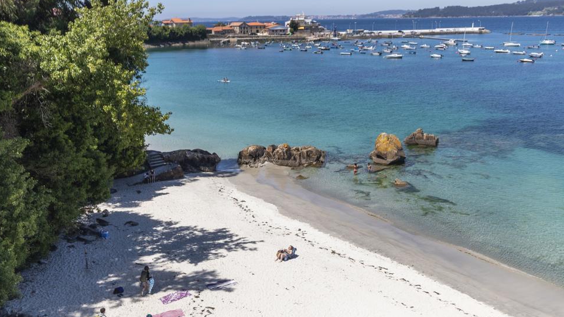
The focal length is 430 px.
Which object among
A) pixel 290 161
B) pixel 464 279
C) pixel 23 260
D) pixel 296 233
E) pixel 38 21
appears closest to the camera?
pixel 23 260

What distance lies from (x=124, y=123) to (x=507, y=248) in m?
22.6

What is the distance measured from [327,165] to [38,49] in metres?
25.9

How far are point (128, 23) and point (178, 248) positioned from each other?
14430 millimetres

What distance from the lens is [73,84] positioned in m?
19.8

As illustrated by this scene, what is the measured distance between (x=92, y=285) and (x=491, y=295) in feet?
59.9

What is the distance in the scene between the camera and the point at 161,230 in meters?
25.2

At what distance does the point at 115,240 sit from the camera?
23.5 m

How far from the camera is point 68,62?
19.1 metres

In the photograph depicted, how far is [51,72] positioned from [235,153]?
89.0 ft

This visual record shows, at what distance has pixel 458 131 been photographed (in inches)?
1954

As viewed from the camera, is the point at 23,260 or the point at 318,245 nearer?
the point at 23,260

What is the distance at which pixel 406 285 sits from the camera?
65.5ft

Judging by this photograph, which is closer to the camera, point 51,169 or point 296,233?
point 51,169

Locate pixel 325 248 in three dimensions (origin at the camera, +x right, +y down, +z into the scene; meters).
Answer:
(2.50, 5.09, 23.99)

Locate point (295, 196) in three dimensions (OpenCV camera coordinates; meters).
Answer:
(1.07, 2.93, 33.05)

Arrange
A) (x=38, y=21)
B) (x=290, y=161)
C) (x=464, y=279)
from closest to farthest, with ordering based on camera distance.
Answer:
1. (x=464, y=279)
2. (x=38, y=21)
3. (x=290, y=161)

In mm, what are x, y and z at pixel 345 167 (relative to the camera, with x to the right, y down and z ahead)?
(5818, 848, 38966)

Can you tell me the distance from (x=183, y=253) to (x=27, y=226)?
7747 millimetres

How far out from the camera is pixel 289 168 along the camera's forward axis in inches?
1563

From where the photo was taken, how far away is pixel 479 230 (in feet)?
86.2

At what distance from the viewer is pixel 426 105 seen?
63706mm

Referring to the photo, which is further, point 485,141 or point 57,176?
point 485,141
